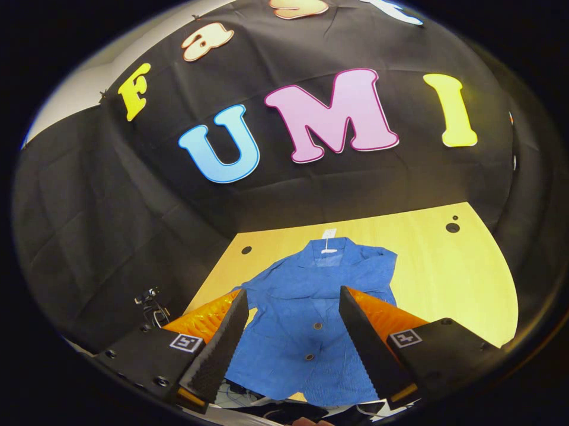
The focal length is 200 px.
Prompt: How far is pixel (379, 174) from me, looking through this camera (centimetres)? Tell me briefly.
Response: Measured from the camera, pixel (379, 174) is 58.8 centimetres away.

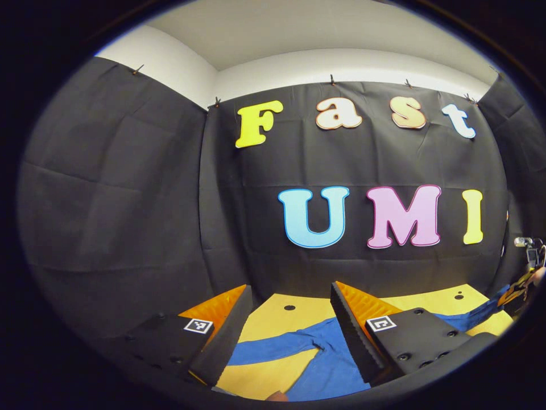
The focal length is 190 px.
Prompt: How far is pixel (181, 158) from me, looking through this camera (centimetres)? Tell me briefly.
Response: Measured from the camera, pixel (181, 158) is 97.4 centimetres away.

